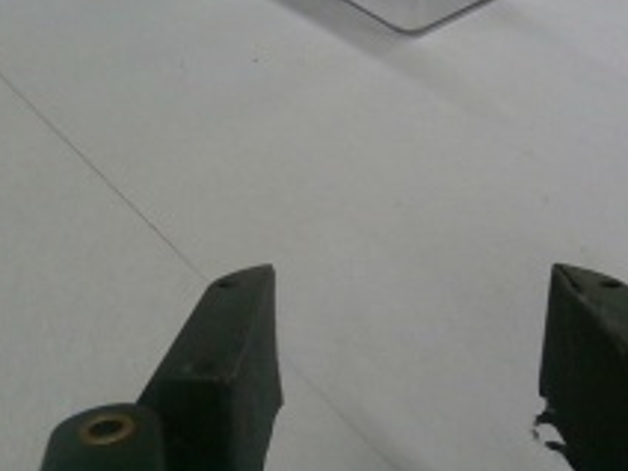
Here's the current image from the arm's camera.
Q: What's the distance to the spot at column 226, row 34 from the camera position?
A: Looks like 26.9 centimeters.
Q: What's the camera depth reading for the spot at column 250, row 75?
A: It's 25.0 centimeters away.
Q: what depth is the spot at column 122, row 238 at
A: It's 19.4 centimeters away.
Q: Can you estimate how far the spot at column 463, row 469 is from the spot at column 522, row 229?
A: Straight line: 7.9 centimeters.
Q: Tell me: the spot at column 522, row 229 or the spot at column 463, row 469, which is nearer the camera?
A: I'd say the spot at column 463, row 469.
